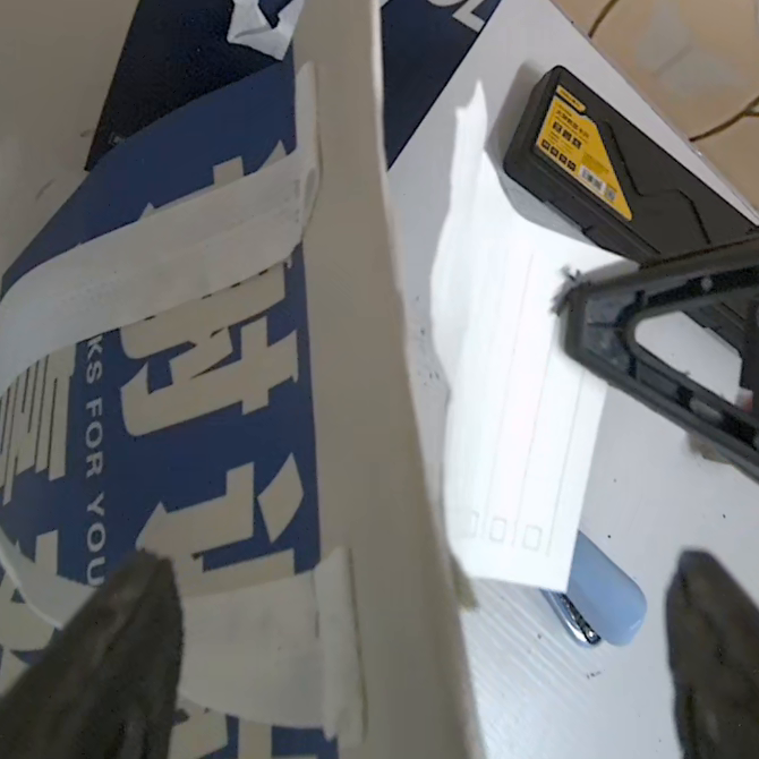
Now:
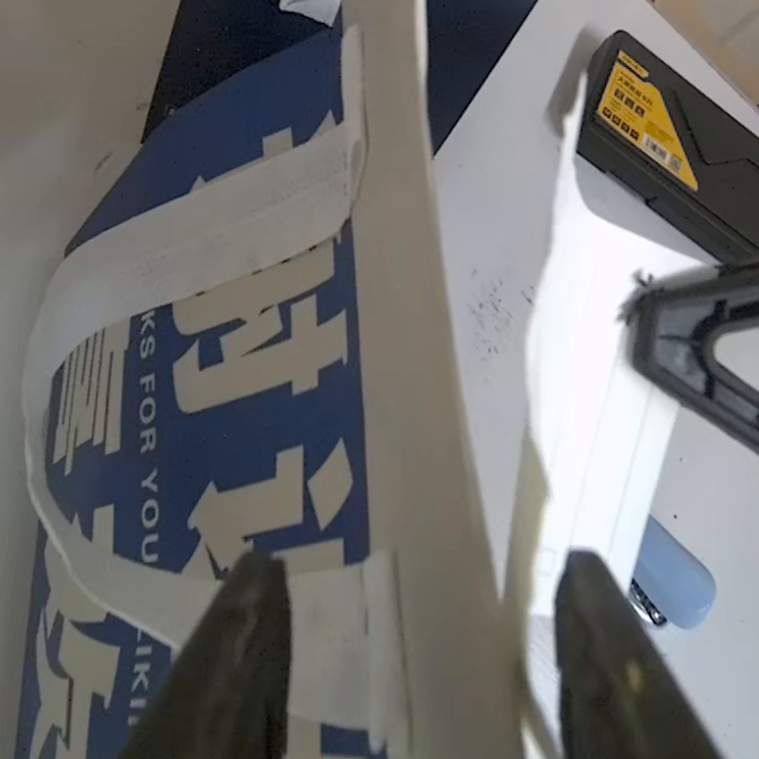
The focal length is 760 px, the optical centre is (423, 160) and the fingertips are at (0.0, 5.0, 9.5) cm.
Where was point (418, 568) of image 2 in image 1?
[372, 569]
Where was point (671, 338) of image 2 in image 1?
[597, 325]
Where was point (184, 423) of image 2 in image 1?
[131, 446]
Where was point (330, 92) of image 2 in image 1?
[282, 123]
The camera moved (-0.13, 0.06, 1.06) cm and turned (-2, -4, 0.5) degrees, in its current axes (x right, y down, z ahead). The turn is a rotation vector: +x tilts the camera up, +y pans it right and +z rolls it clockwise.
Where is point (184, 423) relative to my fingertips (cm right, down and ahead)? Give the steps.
Match in image 1: (131, 446)
Lens distortion: small, but non-square pixels can throw off triangulation
Estimated depth ≈ 20.0 cm
Right of the camera ≈ -6.3 cm
Down from the camera ≈ 6.5 cm
From the fingertips = (right, down, depth) − fingertips = (-6.3, 6.5, 20.0) − (0.0, 5.0, 9.5) = (-6.3, 1.5, 10.5) cm
If I closed now, would that point be between the fingertips? no
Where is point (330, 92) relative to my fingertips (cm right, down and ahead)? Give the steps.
Match in image 1: (282, 123)
Lens distortion: small
With the camera's turn undone = (282, 123) rotated by (2, 4, -0.5) degrees = (336, 98)
Disparity in x = 336 − 330 = 6 px, too small to triangulate
Estimated depth ≈ 20.1 cm
Right of the camera = (x − centre x) × depth / focal length = (330 − 423) × 20.1 / 760 = -2.5 cm
Down from the camera = (y − centre y) × depth / focal length = (92 − 160) × 20.1 / 760 = -1.8 cm
From the fingertips = (right, down, depth) − fingertips = (-2.5, -1.8, 20.1) − (0.0, 5.0, 9.5) = (-2.5, -6.8, 10.6) cm
If I closed now, would that point be between the fingertips? no
